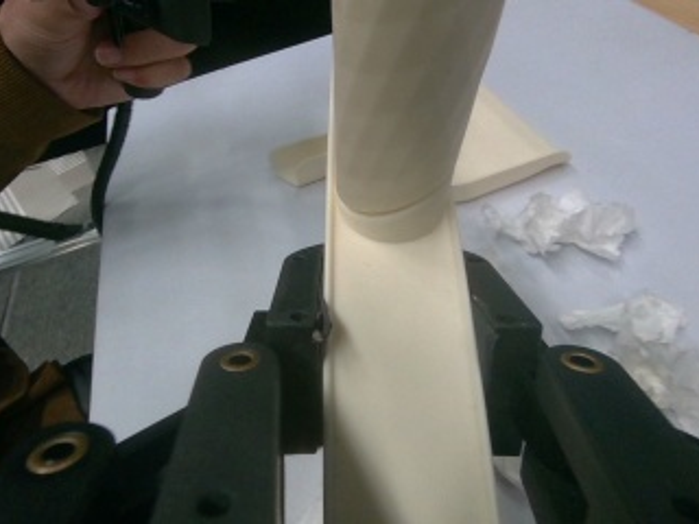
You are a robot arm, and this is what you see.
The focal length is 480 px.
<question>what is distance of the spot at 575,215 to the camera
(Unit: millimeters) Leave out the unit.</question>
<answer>264</answer>
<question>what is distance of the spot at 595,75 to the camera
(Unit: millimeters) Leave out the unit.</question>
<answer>376</answer>
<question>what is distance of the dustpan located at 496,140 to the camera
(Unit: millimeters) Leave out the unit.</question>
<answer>344</answer>
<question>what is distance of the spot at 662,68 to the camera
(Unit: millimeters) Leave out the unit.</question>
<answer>366</answer>
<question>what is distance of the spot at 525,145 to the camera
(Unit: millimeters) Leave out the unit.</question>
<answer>335</answer>
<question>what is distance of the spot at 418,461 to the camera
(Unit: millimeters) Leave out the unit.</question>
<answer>74</answer>
